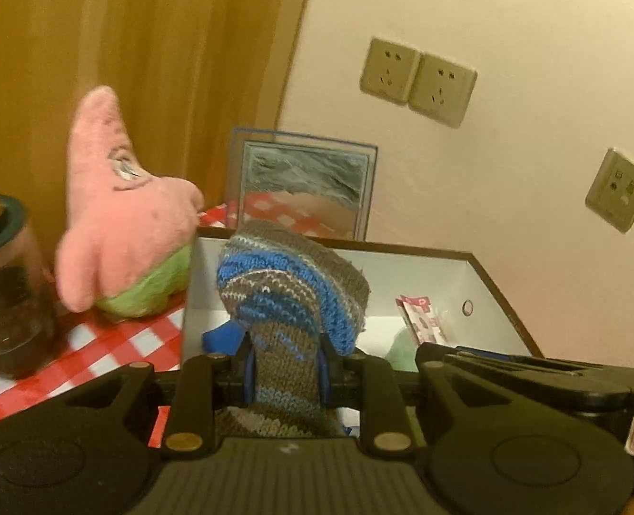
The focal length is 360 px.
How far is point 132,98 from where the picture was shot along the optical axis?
35.2 cm

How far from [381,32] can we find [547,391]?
52.5 cm

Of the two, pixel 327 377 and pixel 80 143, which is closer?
pixel 327 377

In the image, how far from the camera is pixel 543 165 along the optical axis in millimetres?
402

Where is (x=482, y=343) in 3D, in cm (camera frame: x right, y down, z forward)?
(20.4, 10.5, 39.3)

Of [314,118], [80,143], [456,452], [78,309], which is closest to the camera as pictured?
[456,452]

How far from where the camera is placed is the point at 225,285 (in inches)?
6.23

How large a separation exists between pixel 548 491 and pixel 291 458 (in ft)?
0.156

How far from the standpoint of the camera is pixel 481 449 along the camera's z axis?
55 mm

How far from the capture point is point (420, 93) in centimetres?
46.3

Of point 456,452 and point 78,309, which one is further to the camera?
point 78,309

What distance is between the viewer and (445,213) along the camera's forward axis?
1.684 ft

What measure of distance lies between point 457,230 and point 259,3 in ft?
1.480

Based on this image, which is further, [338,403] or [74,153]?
[74,153]

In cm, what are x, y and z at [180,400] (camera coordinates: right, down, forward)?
(-3.1, 3.4, 7.4)

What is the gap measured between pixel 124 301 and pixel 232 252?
0.212m

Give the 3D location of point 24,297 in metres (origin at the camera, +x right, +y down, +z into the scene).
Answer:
(-0.255, 0.036, 0.232)

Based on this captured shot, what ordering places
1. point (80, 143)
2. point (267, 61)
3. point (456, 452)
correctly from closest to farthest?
point (456, 452) → point (80, 143) → point (267, 61)

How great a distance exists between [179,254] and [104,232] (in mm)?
82

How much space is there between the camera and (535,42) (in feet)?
1.121

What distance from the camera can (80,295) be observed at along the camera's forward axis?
10.50 inches

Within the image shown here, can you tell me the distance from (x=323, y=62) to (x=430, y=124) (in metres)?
0.208

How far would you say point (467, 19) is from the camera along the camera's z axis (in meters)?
0.380
